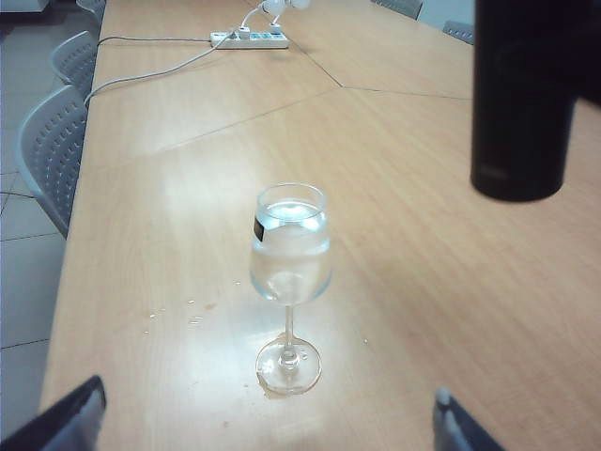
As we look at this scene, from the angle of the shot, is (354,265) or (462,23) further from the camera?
(462,23)

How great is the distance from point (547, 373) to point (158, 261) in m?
0.515

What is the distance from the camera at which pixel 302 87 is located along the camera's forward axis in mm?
1237

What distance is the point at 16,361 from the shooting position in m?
1.327

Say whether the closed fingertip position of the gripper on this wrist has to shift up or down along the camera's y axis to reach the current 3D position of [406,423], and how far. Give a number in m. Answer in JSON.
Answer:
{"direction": "down", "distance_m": 0.160}

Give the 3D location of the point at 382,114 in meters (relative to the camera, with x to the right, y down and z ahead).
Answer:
(0.192, -0.291, 1.103)

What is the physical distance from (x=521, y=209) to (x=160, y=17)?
172.8 cm

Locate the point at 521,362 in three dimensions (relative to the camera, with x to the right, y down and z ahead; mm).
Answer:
(247, 157, 497)

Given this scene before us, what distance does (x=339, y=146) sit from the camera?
943 millimetres

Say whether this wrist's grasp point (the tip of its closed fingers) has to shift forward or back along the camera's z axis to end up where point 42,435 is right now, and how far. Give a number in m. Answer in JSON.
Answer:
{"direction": "back", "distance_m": 0.019}

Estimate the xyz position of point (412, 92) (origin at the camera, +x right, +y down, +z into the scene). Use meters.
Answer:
(0.302, -0.388, 1.238)

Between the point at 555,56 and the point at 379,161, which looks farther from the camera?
the point at 379,161

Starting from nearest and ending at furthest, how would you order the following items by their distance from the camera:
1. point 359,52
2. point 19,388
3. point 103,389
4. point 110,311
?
point 103,389 → point 110,311 → point 19,388 → point 359,52

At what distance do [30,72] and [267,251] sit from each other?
3.847 metres

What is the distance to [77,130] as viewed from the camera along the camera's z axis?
3.210 ft

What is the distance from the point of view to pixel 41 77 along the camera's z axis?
10.612 feet

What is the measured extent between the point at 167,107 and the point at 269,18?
1.038 meters

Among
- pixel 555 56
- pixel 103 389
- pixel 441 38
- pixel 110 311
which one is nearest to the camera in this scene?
pixel 555 56

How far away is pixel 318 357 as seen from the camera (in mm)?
488

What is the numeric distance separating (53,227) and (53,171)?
4.033ft

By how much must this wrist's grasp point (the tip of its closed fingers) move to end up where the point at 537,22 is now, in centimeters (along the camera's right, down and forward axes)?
(13.5, -15.1, 14.0)

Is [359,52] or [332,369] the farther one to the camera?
[359,52]

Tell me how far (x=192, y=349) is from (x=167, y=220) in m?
0.268

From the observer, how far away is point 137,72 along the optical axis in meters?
1.264

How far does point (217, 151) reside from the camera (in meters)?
0.897

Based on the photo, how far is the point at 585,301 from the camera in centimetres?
58.1

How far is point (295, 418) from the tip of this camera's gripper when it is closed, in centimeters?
36.9
